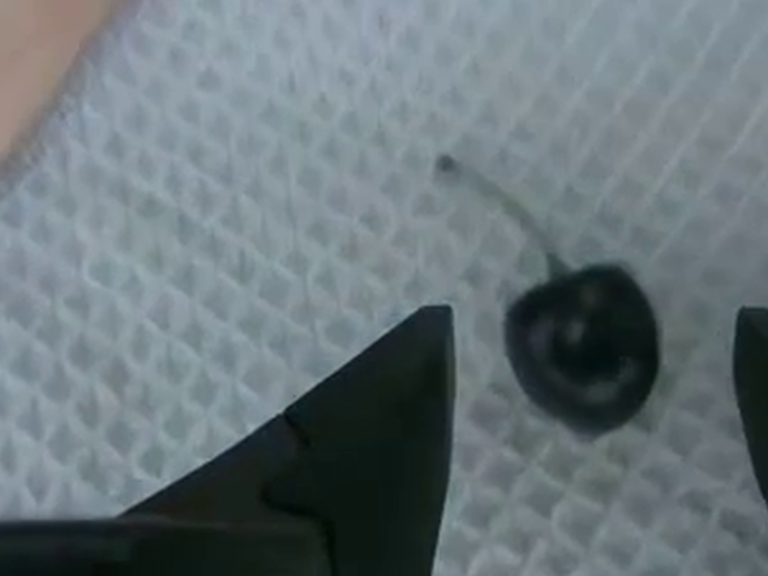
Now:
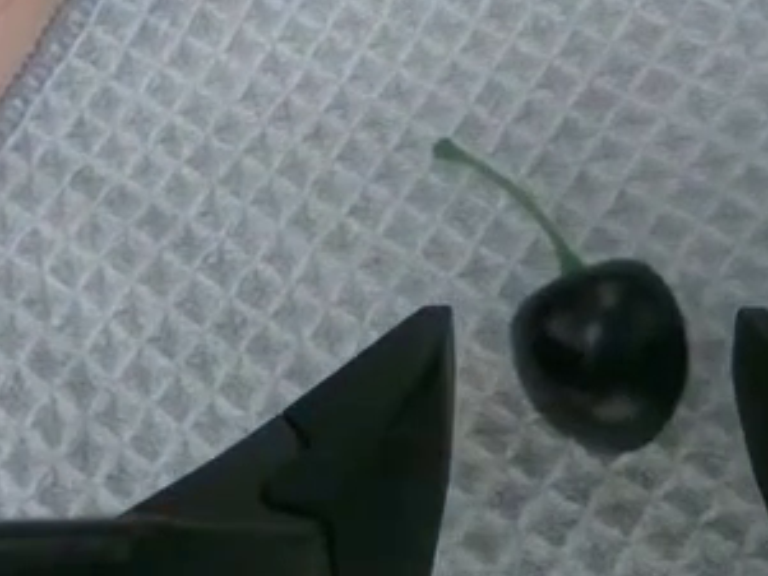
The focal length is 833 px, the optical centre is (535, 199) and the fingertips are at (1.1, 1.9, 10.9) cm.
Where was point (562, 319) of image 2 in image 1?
[548, 316]
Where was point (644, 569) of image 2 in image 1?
[621, 537]
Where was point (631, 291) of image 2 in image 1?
[610, 292]
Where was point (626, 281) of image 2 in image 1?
[606, 283]
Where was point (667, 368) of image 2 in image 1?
[641, 359]
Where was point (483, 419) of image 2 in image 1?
[479, 405]
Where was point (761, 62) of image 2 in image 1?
[729, 90]
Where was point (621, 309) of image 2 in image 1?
[601, 308]
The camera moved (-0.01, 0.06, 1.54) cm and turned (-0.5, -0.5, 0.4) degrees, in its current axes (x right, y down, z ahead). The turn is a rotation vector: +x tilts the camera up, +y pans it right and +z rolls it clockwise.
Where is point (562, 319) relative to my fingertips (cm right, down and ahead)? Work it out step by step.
In image 1: (548, 316)
Lens distortion: small
Corrected for the turn = (548, 316) rotated by (0.5, 0.5, -0.4) degrees = (556, 308)
Disparity in y = 308 - 319 = -11 px
Pixels from centre = 308 - 199 = 109 px
Depth = (focal length × move down - pixels from centre × move ahead) / disparity = (833 × 0.06 - 109 × 1.54) / (-11) = (49.98 - 167.86) / (-11) = -117.88 / (-11) = 10.7 cm
Right of the camera = (x - centre x) × depth / focal length = (562 - 535) × 10.7 / 833 = 0.3 cm
Down from the camera = (y - centre y) × depth / focal length = (319 - 199) × 10.7 / 833 = 1.5 cm
Offset = (right, down, depth) - fingertips = (0.3, 1.5, 10.7) - (1.1, 1.9, 10.9) = (-0.8, -0.4, -0.2) cm
Would the fingertips close on that exact spot? yes
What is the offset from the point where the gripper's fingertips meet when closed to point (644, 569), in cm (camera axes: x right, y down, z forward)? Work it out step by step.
In image 1: (621, 537)
Lens distortion: small
Corrected for the turn = (621, 537) rotated by (0.5, 0.5, -0.4) degrees = (630, 528)
Disparity in y = 528 - 569 = -41 px
Pixels from centre = 528 - 199 = 329 px
Depth = (focal length × move down - pixels from centre × move ahead) / disparity = (833 × 0.06 - 329 × 1.54) / (-41) = (49.98 - 506.66) / (-41) = -456.68 / (-41) = 11.1 cm
Right of the camera = (x - centre x) × depth / focal length = (644 - 535) × 11.1 / 833 = 1.5 cm
Down from the camera = (y - centre y) × depth / focal length = (569 - 199) × 11.1 / 833 = 4.9 cm
Offset = (right, down, depth) - fingertips = (1.5, 4.9, 11.1) - (1.1, 1.9, 10.9) = (0.4, 3.0, 0.2) cm
Would the fingertips close on that exact spot? no
